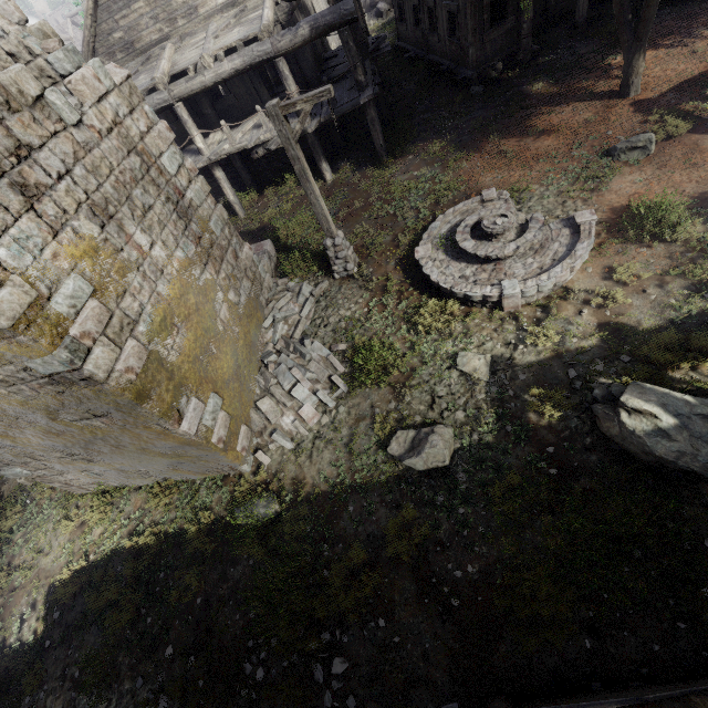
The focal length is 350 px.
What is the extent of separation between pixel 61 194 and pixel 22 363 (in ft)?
8.57

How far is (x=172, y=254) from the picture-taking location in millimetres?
7426

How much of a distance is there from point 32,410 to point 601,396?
33.2ft

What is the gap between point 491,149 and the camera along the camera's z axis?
1200 cm

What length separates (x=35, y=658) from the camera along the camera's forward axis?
786cm

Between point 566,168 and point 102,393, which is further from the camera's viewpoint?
point 566,168

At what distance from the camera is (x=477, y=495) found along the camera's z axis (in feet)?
21.0

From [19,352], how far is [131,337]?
145cm

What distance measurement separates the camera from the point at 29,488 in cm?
1117

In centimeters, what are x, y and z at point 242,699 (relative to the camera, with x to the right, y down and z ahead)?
(-188, 585, 599)

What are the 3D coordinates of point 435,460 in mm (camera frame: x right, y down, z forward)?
(1531, 2010, 6664)

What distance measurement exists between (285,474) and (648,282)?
29.1 feet

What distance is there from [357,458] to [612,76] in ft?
48.7

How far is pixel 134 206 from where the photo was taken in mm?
6715

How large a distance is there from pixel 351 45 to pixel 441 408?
12.3 m

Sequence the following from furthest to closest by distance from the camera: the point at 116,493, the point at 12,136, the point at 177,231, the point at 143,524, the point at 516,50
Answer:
the point at 516,50 > the point at 116,493 > the point at 143,524 > the point at 177,231 > the point at 12,136

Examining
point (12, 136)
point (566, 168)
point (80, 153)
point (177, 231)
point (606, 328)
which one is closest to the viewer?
point (12, 136)

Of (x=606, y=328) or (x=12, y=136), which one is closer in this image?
(x=12, y=136)

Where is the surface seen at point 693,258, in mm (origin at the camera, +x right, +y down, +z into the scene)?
(7030, -1984, 7340)

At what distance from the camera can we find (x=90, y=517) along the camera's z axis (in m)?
9.47

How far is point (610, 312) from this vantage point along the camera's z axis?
738cm

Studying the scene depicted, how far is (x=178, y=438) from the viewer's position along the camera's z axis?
279 inches

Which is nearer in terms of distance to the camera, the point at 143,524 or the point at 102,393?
the point at 102,393
